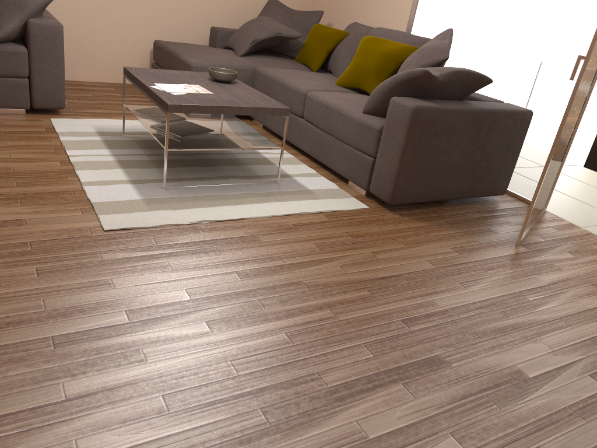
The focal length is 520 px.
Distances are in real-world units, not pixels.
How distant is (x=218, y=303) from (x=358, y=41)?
12.4ft

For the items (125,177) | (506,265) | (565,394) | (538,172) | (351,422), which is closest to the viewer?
(351,422)

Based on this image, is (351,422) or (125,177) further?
(125,177)

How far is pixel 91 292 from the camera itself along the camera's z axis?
221 cm

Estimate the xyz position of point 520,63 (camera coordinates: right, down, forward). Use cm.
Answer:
(184, -132, 428)

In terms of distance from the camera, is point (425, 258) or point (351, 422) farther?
point (425, 258)

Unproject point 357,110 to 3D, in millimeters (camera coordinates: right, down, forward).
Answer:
(444, -852, 3883)

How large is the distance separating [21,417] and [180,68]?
4.05m

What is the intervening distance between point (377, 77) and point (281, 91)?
863 mm

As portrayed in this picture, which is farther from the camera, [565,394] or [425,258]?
[425,258]

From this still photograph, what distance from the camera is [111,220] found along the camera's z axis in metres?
2.83

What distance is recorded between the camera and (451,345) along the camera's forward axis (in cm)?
229

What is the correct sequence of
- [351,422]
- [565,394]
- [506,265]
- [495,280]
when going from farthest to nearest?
[506,265] > [495,280] > [565,394] > [351,422]

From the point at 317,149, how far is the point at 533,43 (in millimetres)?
1928

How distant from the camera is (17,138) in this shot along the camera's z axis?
377cm

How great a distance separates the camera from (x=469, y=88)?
3.70m

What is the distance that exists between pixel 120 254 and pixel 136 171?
114 cm

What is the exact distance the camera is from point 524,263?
10.5 feet

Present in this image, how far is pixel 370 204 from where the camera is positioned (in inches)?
146

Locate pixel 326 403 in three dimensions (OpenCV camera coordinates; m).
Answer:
(0.10, 0.64, 1.84)

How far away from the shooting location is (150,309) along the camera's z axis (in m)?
2.17

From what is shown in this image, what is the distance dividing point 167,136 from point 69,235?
90 centimetres

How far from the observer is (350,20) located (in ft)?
19.9
